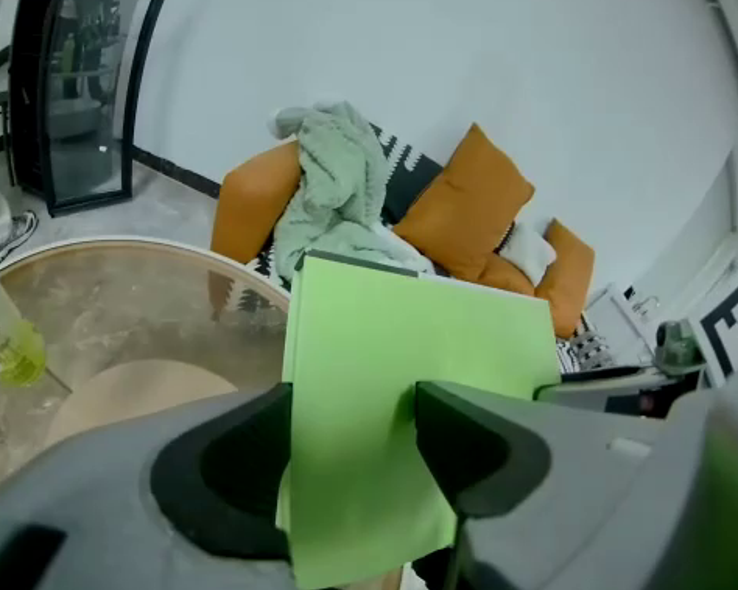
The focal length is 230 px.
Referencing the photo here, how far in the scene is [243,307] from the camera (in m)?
0.291

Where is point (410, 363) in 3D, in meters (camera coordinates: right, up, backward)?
(0.020, -0.033, -0.110)

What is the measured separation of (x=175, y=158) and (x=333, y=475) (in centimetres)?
144.6

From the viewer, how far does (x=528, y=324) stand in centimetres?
15.7

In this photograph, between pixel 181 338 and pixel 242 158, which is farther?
pixel 242 158

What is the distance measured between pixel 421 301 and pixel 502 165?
2.912 ft

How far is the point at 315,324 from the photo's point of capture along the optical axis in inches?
3.83

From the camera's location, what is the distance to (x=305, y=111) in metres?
0.516

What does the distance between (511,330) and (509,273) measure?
3.140 feet

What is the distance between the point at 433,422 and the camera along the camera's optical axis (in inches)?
3.21

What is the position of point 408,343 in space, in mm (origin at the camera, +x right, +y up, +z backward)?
(19, -23, -112)

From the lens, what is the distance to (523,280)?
965 mm

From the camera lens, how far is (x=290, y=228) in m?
0.463

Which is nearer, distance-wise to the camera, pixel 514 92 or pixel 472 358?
pixel 472 358

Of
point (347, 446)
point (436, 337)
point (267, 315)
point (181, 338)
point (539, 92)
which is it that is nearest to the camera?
point (347, 446)

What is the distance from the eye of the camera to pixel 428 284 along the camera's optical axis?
4.88 inches

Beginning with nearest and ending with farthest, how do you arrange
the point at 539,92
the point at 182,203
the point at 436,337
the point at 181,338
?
the point at 436,337, the point at 181,338, the point at 539,92, the point at 182,203

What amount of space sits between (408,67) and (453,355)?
98.9 centimetres

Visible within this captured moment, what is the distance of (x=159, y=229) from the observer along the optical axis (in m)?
0.744

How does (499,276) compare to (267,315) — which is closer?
(267,315)

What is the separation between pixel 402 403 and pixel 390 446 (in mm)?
20

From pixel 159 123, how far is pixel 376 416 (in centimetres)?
148.1

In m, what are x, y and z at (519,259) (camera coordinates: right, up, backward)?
(0.674, 0.149, -0.949)
